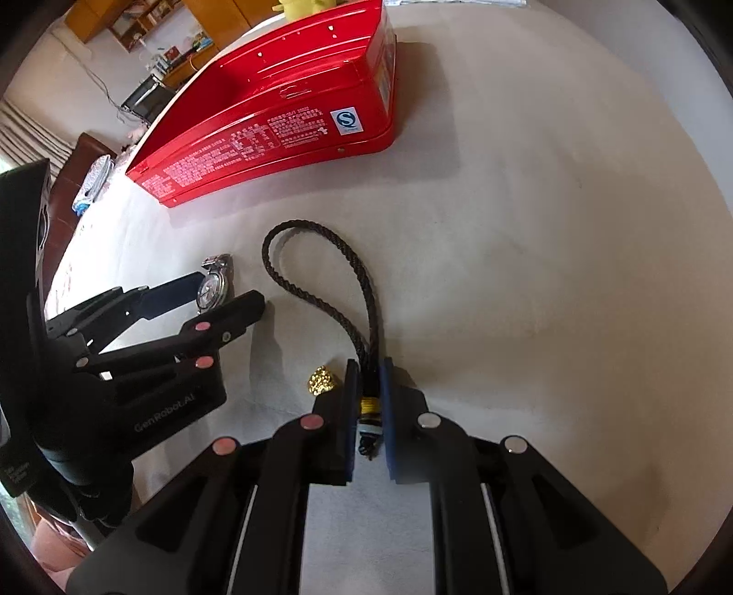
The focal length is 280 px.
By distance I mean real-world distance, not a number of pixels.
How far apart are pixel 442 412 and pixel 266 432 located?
88 millimetres

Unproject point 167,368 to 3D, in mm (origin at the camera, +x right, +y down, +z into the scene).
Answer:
(-73, 25, 81)

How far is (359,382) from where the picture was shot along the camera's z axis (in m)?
0.111

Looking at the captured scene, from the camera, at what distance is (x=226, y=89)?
27.5 centimetres

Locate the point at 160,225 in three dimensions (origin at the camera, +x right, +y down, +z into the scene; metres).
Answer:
(-0.215, -0.077, 0.225)

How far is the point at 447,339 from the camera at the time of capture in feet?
0.392

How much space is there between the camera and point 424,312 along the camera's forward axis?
12.6 centimetres

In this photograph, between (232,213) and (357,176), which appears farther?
(232,213)

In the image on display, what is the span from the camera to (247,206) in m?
0.186

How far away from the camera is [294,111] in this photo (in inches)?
5.39

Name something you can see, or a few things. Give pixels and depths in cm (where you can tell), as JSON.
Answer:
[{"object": "gold charm", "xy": [321, 381], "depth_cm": 12.5}, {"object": "black braided cord", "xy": [320, 284]}]

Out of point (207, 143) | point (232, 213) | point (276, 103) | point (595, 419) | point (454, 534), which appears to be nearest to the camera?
point (454, 534)

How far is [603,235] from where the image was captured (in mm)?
111

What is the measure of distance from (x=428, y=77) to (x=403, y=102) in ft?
0.161

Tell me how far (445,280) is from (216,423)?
151 millimetres

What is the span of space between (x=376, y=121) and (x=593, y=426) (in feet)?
0.662

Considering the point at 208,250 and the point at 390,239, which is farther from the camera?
the point at 208,250

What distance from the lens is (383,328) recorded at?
5.09 inches
